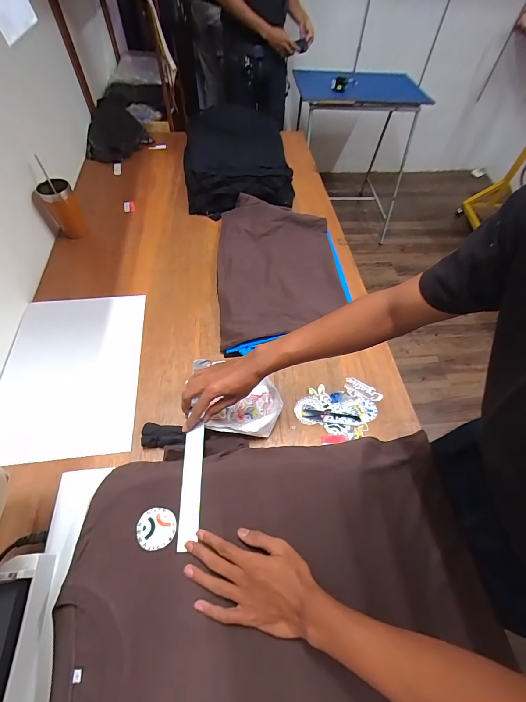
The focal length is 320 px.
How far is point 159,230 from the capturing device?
3.300 ft

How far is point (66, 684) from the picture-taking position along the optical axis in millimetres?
378

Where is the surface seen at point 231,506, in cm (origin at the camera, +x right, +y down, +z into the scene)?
(-5.0, 24.4, 49.9)

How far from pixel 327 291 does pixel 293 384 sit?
30.0 centimetres

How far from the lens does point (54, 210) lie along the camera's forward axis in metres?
0.867

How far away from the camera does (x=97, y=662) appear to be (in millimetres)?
387

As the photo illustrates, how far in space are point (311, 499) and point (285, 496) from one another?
4.3cm

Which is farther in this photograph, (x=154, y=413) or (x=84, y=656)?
(x=154, y=413)

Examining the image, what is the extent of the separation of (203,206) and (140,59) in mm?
1111

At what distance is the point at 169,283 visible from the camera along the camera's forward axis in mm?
886

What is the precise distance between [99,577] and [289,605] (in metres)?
0.258

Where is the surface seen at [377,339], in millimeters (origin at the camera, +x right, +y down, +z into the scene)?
(179, -17, 498)

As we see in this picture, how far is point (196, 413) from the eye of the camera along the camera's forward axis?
0.541 meters

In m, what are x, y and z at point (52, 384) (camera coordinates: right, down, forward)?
(-0.574, 0.091, 0.868)

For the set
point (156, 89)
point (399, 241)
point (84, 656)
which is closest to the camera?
point (84, 656)

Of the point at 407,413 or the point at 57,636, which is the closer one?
the point at 57,636

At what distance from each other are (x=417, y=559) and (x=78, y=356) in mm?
907

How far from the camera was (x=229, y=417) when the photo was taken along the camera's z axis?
0.675m

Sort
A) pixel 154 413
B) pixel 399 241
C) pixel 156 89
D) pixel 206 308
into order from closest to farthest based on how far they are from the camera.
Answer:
pixel 154 413 < pixel 206 308 < pixel 156 89 < pixel 399 241

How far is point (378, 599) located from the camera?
0.453m

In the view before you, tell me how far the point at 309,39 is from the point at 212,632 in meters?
2.627

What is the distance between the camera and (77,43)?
3.817 feet

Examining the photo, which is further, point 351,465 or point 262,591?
point 351,465
